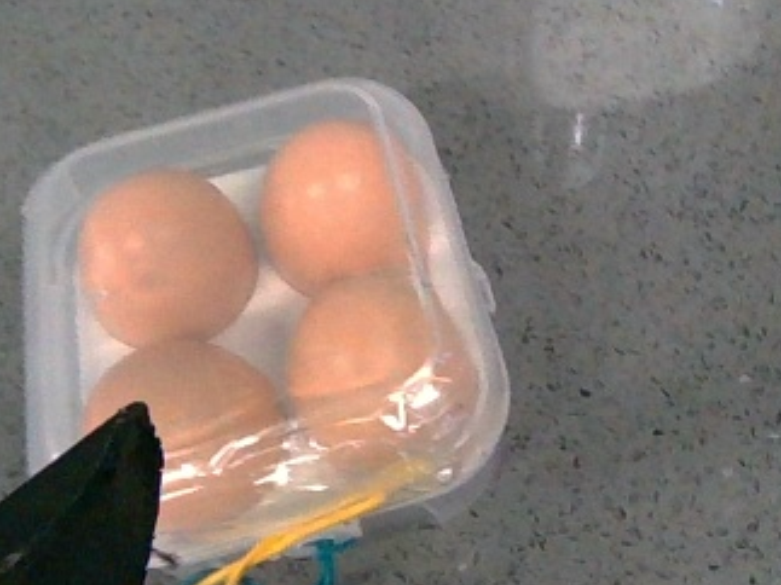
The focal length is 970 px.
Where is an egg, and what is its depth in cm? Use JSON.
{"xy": [168, 259], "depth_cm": 21.6}
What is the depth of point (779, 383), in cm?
25.5
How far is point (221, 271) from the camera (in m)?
0.220
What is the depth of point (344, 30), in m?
0.327
